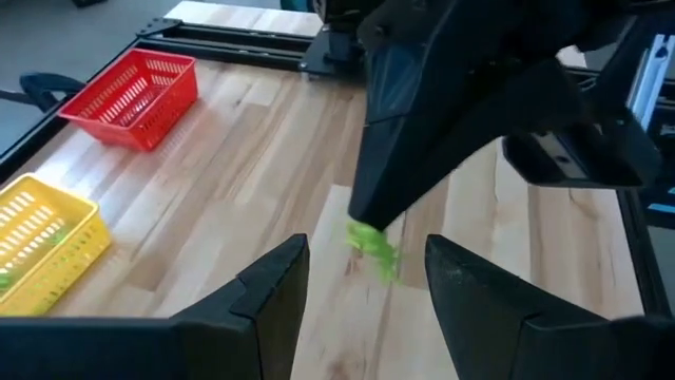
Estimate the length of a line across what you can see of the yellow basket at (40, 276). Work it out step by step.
Actual span ~ 11.5 cm
Opposite edges: (55, 188), (55, 301)
Span in pixels = 301 - 188 = 113 px
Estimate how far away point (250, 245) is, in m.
0.363
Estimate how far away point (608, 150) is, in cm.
14.3
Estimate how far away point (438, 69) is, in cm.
10.6
